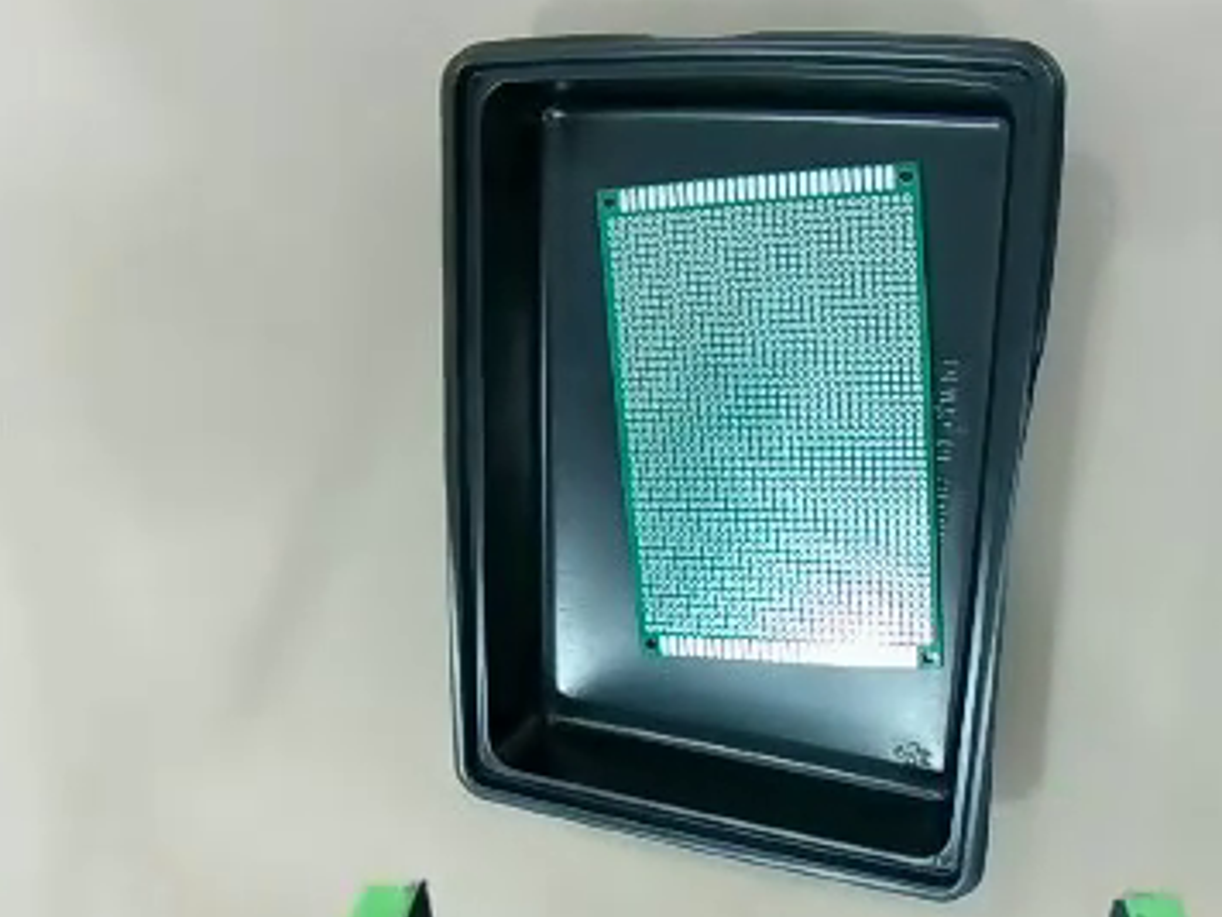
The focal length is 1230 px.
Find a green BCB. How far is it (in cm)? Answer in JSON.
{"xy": [770, 417], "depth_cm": 29.3}
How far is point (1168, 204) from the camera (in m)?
0.248
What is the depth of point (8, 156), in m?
0.358
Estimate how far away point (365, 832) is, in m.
0.381
